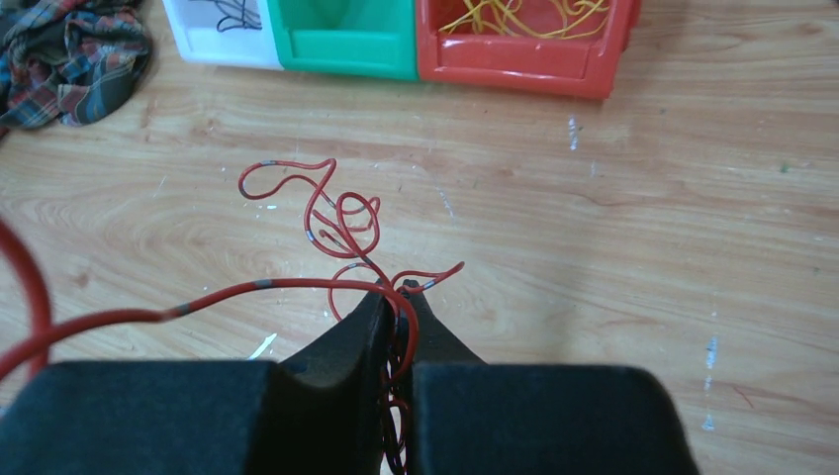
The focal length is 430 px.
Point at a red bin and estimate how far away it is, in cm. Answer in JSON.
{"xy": [557, 66], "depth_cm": 24.0}
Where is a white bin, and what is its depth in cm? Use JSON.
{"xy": [223, 39], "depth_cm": 34.6}
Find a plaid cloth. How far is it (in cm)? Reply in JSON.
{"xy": [74, 42], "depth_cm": 44.5}
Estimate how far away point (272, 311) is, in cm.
29.3
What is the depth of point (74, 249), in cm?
39.0
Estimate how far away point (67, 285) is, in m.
0.376
